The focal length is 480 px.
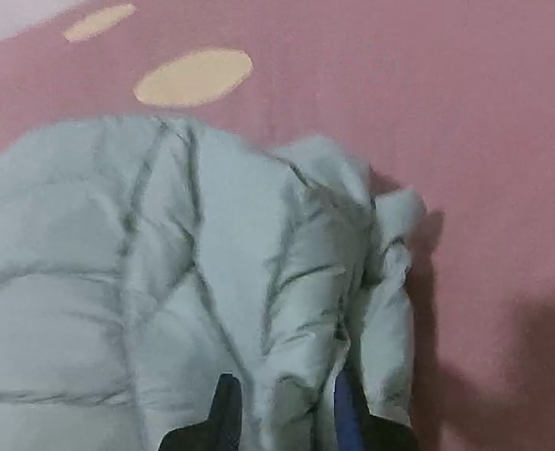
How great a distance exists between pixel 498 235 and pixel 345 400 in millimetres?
164

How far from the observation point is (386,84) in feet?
1.110

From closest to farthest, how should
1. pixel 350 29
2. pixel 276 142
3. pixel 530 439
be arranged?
1. pixel 530 439
2. pixel 276 142
3. pixel 350 29

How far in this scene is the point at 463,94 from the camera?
314 mm

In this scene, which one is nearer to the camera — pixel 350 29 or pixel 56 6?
pixel 350 29

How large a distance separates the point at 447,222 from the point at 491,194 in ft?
0.111

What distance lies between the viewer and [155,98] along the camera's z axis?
404 mm

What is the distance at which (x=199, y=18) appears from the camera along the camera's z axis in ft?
1.666

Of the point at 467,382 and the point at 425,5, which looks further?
the point at 425,5

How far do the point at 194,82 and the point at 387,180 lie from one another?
216 millimetres

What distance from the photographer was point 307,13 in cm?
45.3

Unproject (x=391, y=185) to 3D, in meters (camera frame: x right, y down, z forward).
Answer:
(0.065, -0.023, 0.266)

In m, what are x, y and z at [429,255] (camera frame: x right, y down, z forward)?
(0.075, 0.014, 0.229)

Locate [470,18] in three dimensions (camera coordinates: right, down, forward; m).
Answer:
(0.180, -0.200, 0.396)

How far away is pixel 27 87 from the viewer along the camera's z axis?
52.0 cm

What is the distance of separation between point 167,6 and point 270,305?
52.6cm

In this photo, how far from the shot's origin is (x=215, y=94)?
1.253 ft

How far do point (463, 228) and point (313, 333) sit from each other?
121 millimetres

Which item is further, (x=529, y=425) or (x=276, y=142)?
(x=276, y=142)

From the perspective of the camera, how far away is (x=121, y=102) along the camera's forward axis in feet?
1.369

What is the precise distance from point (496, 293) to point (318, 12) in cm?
35.3

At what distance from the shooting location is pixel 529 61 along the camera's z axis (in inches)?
13.13

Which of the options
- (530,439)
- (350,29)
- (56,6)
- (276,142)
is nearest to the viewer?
(530,439)
